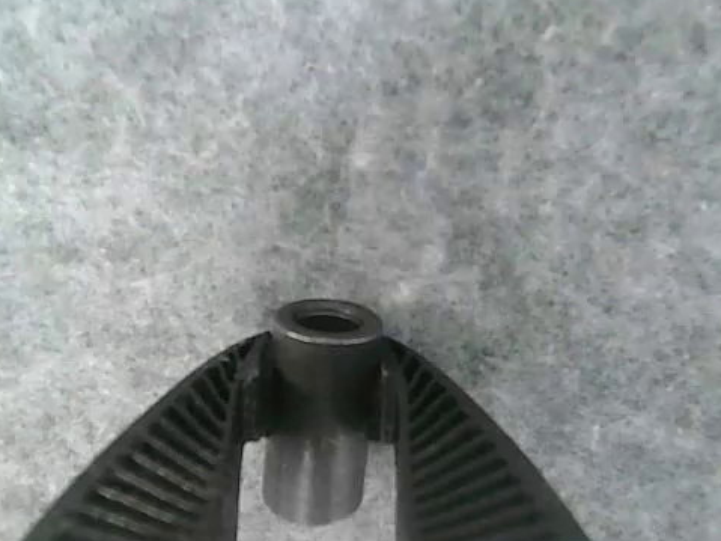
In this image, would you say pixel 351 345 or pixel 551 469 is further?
pixel 551 469

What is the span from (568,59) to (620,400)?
62mm

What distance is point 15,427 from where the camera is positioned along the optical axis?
13.2 cm

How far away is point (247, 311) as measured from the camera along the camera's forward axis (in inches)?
4.92

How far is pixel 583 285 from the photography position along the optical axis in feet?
0.397

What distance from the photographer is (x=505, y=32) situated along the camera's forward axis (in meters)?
0.112

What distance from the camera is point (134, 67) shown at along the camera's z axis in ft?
0.382

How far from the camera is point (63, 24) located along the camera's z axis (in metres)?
0.115

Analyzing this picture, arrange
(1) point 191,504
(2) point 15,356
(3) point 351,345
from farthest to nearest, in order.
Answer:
(2) point 15,356, (3) point 351,345, (1) point 191,504

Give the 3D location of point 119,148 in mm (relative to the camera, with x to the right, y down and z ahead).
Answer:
(-42, -21, 119)

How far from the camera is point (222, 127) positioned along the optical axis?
4.64 inches

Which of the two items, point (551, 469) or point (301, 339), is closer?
point (301, 339)

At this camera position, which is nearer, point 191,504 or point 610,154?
point 191,504

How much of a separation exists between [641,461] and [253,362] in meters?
0.075

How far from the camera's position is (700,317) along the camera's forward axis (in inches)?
4.78

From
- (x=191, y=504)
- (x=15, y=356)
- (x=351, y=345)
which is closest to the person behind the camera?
(x=191, y=504)

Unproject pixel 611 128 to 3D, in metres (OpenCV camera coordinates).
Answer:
(0.043, -0.024, 0.115)

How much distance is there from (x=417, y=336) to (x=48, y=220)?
0.070 metres

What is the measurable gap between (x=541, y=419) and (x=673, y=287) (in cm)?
3.4

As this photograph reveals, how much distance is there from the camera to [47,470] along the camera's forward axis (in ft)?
0.437

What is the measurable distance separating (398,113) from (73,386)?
7.9cm

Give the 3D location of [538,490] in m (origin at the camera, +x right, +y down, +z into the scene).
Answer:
(0.023, 0.028, 0.089)

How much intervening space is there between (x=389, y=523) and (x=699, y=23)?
105 millimetres
